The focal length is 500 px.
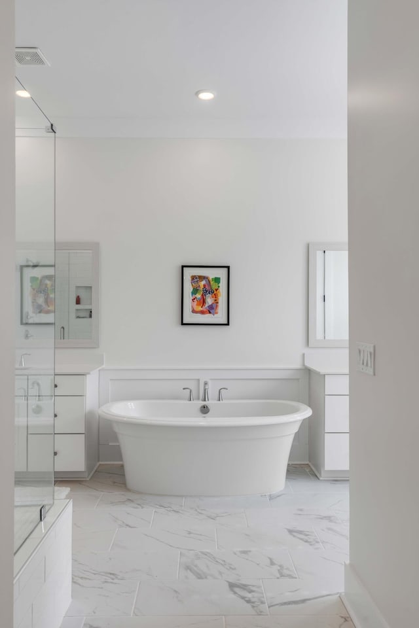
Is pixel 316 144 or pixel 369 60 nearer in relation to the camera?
pixel 369 60

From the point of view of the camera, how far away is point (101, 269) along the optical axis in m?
4.30

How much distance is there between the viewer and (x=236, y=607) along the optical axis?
214 centimetres

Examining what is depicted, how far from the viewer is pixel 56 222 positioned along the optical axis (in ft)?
14.1

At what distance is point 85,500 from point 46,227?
7.20 feet

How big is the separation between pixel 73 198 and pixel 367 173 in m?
3.02

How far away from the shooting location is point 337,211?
14.3 ft

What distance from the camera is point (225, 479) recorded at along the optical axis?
11.4ft

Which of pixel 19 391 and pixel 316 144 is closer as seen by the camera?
pixel 19 391

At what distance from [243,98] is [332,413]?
8.11ft

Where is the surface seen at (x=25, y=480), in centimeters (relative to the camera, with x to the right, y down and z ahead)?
(-61, 56, 169)

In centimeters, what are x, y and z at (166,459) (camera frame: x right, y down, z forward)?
(-29, 100, 346)

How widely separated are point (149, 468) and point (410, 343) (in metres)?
2.45

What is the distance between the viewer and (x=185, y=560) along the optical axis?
8.42 feet

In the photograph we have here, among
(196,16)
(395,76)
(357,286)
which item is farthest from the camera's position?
(196,16)

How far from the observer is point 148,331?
4.31 metres

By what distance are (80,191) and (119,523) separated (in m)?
2.67

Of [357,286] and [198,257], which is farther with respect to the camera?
[198,257]

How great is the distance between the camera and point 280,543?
2.76 metres

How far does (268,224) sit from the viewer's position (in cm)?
434

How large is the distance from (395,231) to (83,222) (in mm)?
3208

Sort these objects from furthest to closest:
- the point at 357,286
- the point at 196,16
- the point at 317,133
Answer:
the point at 317,133 → the point at 196,16 → the point at 357,286

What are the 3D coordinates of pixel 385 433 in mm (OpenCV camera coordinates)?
(591, 400, 1691)
